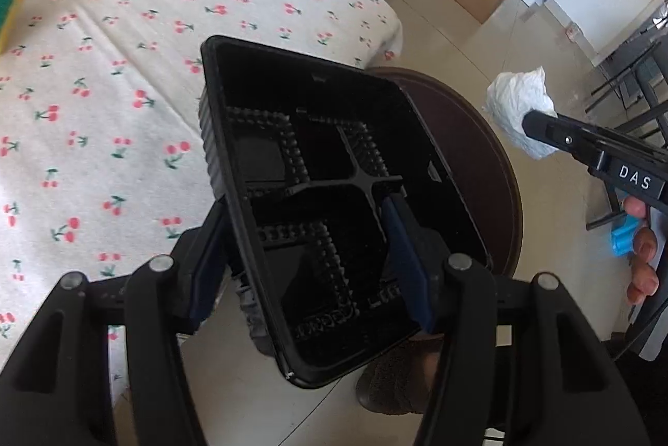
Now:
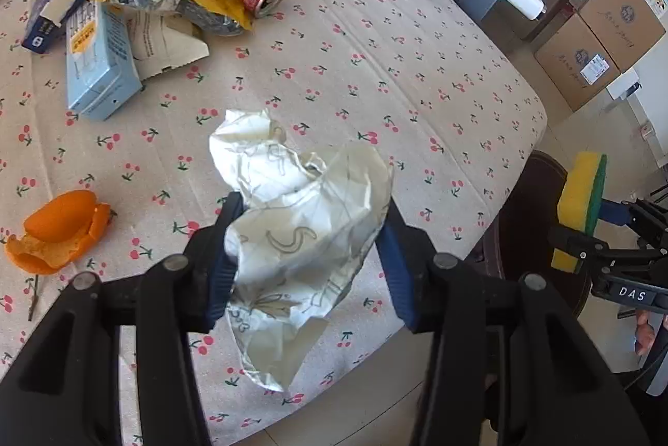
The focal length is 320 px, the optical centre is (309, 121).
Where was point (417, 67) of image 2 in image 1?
[150, 3]
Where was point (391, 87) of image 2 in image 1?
[98, 39]
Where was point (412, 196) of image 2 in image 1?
[95, 181]
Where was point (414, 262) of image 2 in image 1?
on the gripper
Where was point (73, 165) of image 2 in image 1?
out of view
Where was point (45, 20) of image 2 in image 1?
out of view
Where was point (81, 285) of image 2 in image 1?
on the gripper
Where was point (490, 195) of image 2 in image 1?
hidden
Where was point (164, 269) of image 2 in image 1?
on the gripper
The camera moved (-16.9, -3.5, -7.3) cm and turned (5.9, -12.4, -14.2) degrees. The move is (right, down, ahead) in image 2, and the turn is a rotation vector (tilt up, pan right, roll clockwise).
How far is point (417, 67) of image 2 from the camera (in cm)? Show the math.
Same point in image 1: (150, 3)
Lens distortion: too large to triangulate
Depth by eye: about 32.6 cm
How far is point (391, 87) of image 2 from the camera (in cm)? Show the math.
Same point in image 1: (98, 39)
Lens distortion: too large to triangulate
Depth by eye: about 29.5 cm
